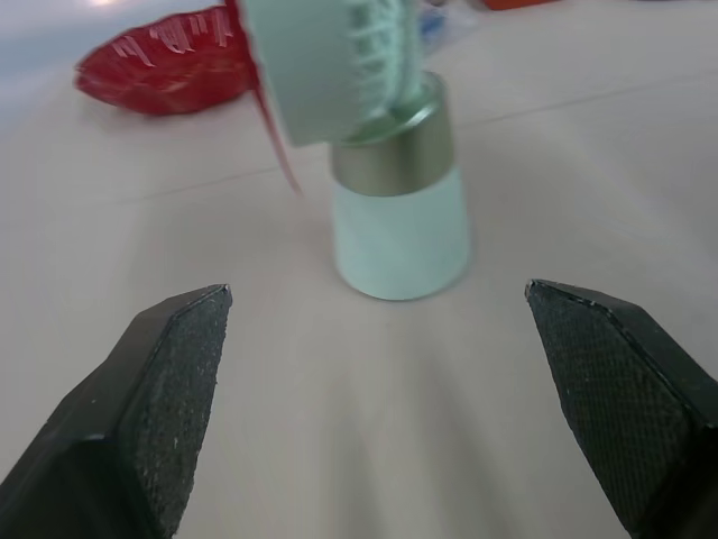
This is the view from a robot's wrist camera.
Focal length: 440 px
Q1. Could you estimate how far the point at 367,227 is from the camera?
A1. roughly 22.3 cm

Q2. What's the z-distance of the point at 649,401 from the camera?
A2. roughly 6.4 cm

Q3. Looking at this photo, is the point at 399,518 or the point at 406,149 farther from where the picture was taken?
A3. the point at 406,149

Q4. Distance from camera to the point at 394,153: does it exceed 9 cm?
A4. yes

